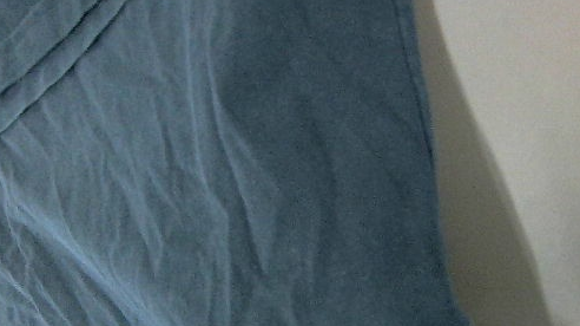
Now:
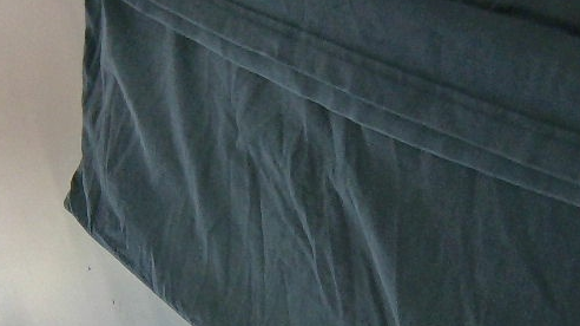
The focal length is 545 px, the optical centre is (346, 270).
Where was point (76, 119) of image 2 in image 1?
out of view
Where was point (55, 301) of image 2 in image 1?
out of view
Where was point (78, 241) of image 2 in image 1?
out of view
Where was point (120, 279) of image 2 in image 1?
out of view
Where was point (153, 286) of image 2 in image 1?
out of view
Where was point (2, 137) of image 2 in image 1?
out of view
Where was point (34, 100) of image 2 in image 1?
out of view
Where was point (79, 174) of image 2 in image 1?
out of view
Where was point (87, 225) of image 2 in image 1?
out of view
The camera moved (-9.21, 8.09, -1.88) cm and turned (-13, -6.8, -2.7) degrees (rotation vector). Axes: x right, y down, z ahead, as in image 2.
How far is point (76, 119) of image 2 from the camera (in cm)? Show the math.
Same point in image 1: out of view, so can't triangulate
Depth by eye ≈ 52.6 cm
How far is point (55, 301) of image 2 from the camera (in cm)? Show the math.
Same point in image 1: out of view, so can't triangulate
Depth by eye ≈ 65.1 cm
